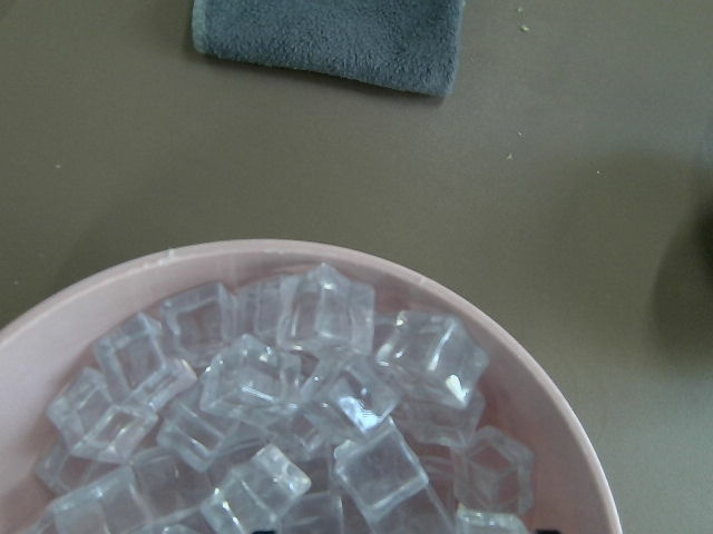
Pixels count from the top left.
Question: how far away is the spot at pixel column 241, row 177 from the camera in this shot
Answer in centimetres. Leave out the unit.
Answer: 23.9

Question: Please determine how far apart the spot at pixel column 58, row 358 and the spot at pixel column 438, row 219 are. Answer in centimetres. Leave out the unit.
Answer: 16.7

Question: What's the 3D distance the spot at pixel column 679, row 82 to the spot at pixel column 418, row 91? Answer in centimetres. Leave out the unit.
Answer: 14.4

